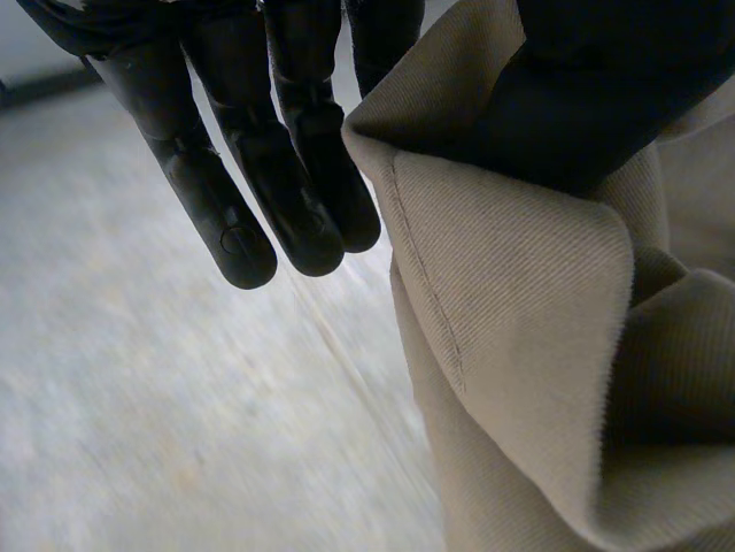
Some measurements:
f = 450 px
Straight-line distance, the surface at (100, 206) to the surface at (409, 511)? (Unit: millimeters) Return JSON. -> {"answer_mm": 865}
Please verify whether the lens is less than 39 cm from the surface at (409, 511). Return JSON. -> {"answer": false}
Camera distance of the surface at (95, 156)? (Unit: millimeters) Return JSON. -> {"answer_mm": 1051}
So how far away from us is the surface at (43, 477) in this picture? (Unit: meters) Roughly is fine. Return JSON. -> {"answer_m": 0.67}
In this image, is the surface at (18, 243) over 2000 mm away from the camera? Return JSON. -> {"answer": false}
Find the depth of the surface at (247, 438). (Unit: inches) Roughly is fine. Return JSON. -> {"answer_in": 28}
